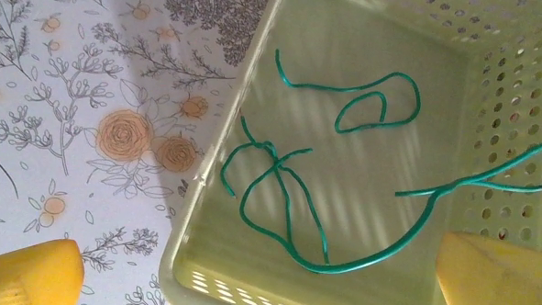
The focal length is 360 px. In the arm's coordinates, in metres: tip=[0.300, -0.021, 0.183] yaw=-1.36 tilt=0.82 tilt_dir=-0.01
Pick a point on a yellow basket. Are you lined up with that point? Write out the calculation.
Yellow basket: pixel (349, 21)
Where the gripper would land if lowered vertically: (204, 252)
Offset right in the picture ≈ 0.125 m
Offset up in the picture ≈ 0.198 m
Picture right, in the arm's axes = (cos(yaw), sin(yaw)) = (cos(-1.36), sin(-1.36)) = (0.209, -0.978)
Picture up, in the arm's axes = (-sin(yaw), cos(yaw)) = (0.978, 0.209)
Move = offset right * picture right + offset up * picture up = 0.125 * (0.209, -0.978) + 0.198 * (0.978, 0.209) = (0.220, -0.081) m
Target = tip + move = (0.300, -0.021) + (0.220, -0.081) = (0.520, -0.102) m
Distance to move = sqrt(0.220^2 + (-0.081)^2) = 0.234 m
Lined up (within 0.02 m)? 0.234 >= 0.02, so no
